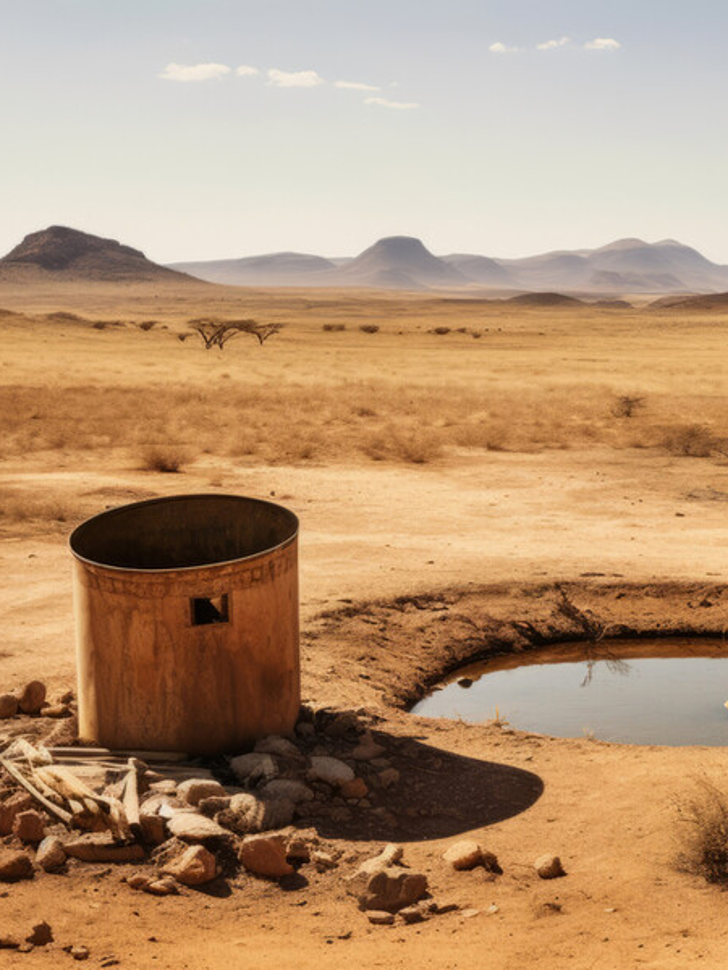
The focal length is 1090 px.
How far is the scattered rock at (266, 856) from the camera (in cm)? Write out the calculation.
Endpoints: (237, 856), (287, 856)
Actual span ≈ 24.0 cm
Apparent span = 287 − 237 = 50 px
Depth = focal length × actual span ÷ apparent span = 1090 × 24.0 ÷ 50 = 523.2 cm
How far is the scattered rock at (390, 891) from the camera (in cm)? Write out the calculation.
Endpoints: (354, 894), (427, 884)
Actual span ≈ 34.3 cm
Apparent span = √((427 − 354)² + (894 − 884)²) = 74 px
Depth = focal length × actual span ÷ apparent span = 1090 × 34.3 ÷ 74 = 505.2 cm
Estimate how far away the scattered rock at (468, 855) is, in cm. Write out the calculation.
Endpoints: (443, 856), (498, 861)
Actual span ≈ 28.0 cm
Apparent span = √((498 − 443)² + (861 − 856)²) = 55 px
Depth = focal length × actual span ÷ apparent span = 1090 × 28.0 ÷ 55 = 554.9 cm
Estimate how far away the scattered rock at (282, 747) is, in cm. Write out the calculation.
Endpoints: (253, 747), (305, 759)
Actual span ≈ 31.3 cm
Apparent span = √((305 − 253)² + (759 − 747)²) = 53 px
Depth = focal length × actual span ÷ apparent span = 1090 × 31.3 ÷ 53 = 643.7 cm
